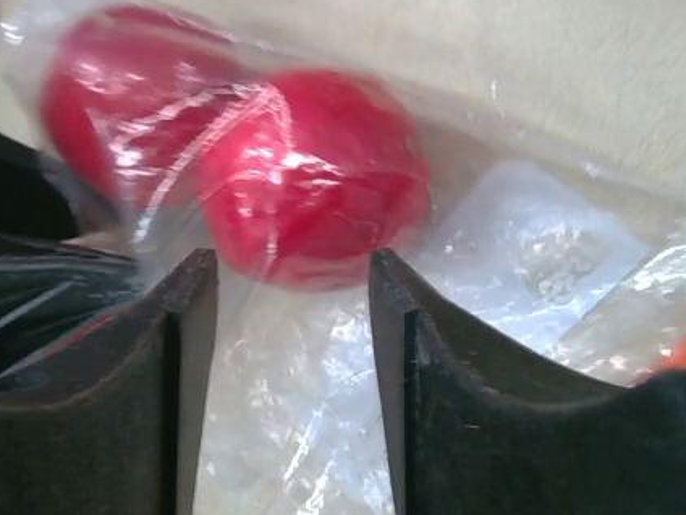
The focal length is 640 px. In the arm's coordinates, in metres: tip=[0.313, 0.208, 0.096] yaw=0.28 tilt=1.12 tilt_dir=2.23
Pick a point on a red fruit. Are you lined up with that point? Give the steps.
Red fruit: pixel (313, 177)
Spot straight below the gripper: (447, 257)
Gap right in the picture ≈ -0.010 m
Gap up in the picture ≈ 0.022 m
Picture right, in the arm's axes = (cos(yaw), sin(yaw)) = (cos(0.28), sin(0.28)) = (0.961, 0.276)
Picture up, in the arm's axes = (-sin(yaw), cos(yaw)) = (-0.276, 0.961)
Move = gap right × picture right + gap up × picture up = -0.010 × (0.961, 0.276) + 0.022 × (-0.276, 0.961) = (-0.016, 0.018) m
Target = tip + move = (0.313, 0.208) + (-0.016, 0.018) = (0.297, 0.226) m
Distance to move = √((-0.016)² + 0.018²) = 0.024 m
Lined up (within 0.02 m)? 0.024 ≥ 0.02, so no
